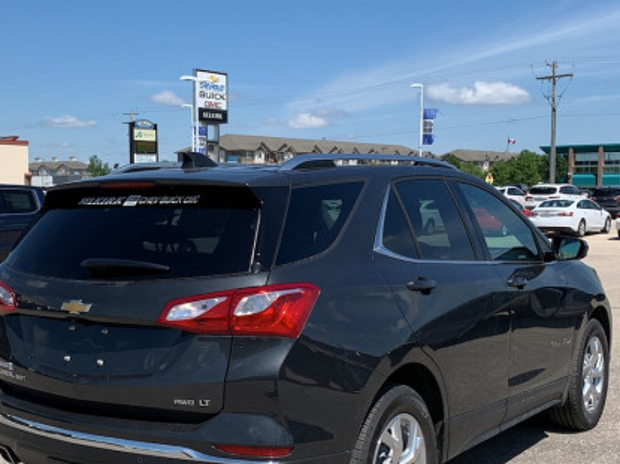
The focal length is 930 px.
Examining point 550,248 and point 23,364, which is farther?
point 550,248

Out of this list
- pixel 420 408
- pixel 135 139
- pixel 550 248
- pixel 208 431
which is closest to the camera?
pixel 208 431

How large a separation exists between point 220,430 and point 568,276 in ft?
10.7

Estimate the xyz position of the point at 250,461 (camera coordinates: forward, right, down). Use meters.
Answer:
(3.46, -0.23, 0.87)

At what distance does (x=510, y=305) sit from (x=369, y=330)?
149 cm

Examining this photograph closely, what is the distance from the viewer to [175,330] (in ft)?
11.7

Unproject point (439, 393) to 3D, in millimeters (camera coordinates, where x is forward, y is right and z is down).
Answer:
(4362, 604, 755)

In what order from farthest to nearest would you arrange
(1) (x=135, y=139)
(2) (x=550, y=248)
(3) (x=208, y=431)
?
(1) (x=135, y=139), (2) (x=550, y=248), (3) (x=208, y=431)

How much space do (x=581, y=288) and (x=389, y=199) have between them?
2.23 meters

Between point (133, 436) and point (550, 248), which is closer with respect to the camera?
point (133, 436)

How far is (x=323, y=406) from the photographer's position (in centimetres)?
362

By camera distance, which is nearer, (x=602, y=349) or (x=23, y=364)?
(x=23, y=364)

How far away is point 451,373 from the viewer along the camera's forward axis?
4.45m

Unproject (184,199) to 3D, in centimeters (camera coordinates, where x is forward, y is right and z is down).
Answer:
(394, -53, -14)

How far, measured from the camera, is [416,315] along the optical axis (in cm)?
420

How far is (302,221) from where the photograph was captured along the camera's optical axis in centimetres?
388

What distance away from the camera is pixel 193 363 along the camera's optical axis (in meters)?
3.53

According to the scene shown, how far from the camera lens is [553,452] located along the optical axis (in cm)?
586

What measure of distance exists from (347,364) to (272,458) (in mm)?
498

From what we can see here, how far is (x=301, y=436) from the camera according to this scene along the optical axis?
11.6 feet

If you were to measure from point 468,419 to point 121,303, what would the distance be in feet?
6.33

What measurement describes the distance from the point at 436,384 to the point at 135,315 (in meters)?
1.50

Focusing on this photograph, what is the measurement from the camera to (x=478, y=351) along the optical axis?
4.73 metres
